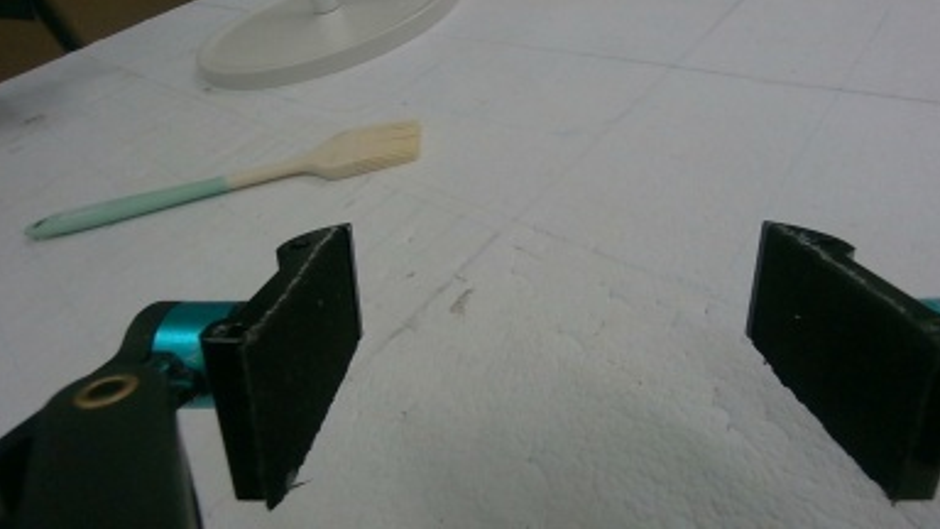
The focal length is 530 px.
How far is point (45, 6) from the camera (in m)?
1.552
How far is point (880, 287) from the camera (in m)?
0.072
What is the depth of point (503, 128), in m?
0.246
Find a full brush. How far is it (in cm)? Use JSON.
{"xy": [238, 182], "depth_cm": 25.6}
